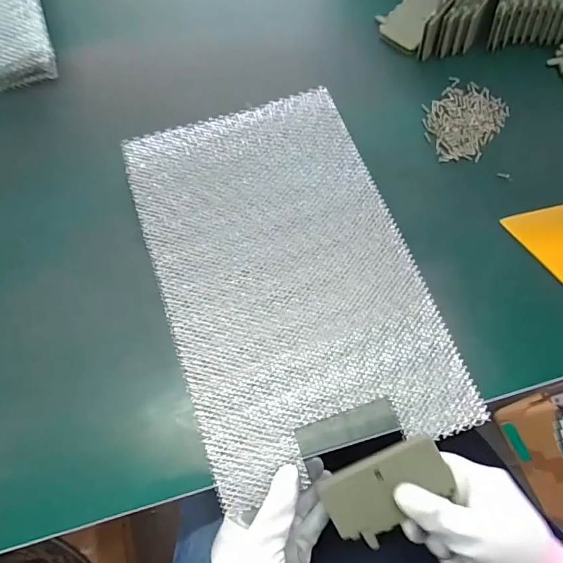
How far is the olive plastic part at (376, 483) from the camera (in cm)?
30.1
